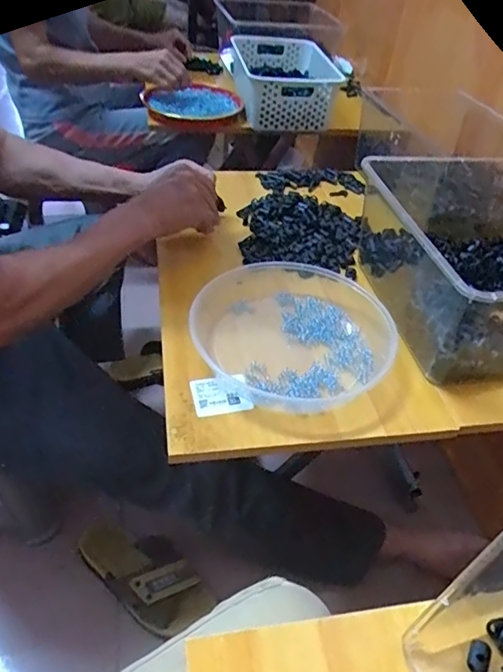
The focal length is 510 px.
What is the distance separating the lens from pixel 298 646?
367 mm

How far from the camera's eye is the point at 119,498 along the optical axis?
89.1 centimetres

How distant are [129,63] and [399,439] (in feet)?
3.990

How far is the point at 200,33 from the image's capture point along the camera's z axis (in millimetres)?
1986

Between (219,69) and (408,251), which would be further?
(219,69)

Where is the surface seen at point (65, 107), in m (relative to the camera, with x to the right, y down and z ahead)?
(-0.455, -0.558, 1.245)

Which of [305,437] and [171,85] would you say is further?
[171,85]

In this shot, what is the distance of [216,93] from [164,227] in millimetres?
598

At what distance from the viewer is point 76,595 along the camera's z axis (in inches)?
35.95

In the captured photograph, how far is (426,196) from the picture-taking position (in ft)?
2.674

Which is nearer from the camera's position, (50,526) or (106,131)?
(50,526)

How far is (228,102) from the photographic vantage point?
1172 mm

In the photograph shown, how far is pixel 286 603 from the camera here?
44.1cm

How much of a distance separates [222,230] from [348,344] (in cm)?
29.2

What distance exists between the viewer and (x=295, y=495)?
90.3 centimetres

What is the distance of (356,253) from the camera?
76.4cm

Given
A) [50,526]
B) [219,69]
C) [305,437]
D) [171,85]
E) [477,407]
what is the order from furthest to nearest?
[219,69], [171,85], [50,526], [477,407], [305,437]

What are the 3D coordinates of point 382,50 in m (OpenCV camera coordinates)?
(0.342, -0.746, 1.334)

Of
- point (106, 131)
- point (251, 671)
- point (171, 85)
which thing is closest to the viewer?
point (251, 671)

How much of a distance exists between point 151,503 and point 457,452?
0.580 m

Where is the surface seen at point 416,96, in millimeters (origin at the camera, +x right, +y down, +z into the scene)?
(392, -567, 1209)

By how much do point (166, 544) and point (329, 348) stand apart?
538mm

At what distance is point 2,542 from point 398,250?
2.648ft
